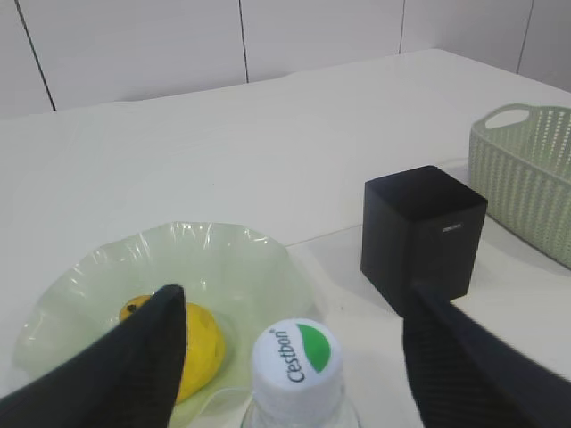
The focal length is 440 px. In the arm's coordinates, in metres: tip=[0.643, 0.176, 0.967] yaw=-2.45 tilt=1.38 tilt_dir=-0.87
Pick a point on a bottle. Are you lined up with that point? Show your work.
Bottle: pixel (298, 385)
Spot straight below the gripper: (295, 389)
Error right in the picture ≈ 0.001 m
Error up in the picture ≈ 0.001 m
Picture right, in the arm's axes = (cos(yaw), sin(yaw)) = (cos(-2.45), sin(-2.45)) = (-0.770, -0.638)
Picture up, in the arm's axes = (-sin(yaw), cos(yaw)) = (0.638, -0.770)
Move = error right × picture right + error up × picture up = 0.001 × (-0.770, -0.638) + 0.001 × (0.638, -0.770) = (0.000, -0.001) m
Target = tip + move = (0.643, 0.176) + (0.000, -0.001) = (0.643, 0.175) m
Distance to move = √(0.000² + (-0.001)²) = 0.001 m
Lined up (within 0.02 m)? 0.001 < 0.02, so yes
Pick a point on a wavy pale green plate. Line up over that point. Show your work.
Wavy pale green plate: pixel (233, 271)
Spot straight below the gripper: (295, 389)
Error right in the picture ≈ -0.060 m
Error up in the picture ≈ 0.232 m
Picture right, in the arm's axes = (cos(yaw), sin(yaw)) = (cos(-2.45), sin(-2.45)) = (-0.770, -0.638)
Picture up, in the arm's axes = (-sin(yaw), cos(yaw)) = (0.638, -0.770)
Move = error right × picture right + error up × picture up = -0.060 × (-0.770, -0.638) + 0.232 × (0.638, -0.770) = (0.194, -0.140) m
Target = tip + move = (0.643, 0.176) + (0.194, -0.140) = (0.837, 0.036) m
Distance to move = √(0.194² + (-0.140)²) = 0.239 m
Lined up before the move (within 0.02 m)? 0.239 ≥ 0.02, so no
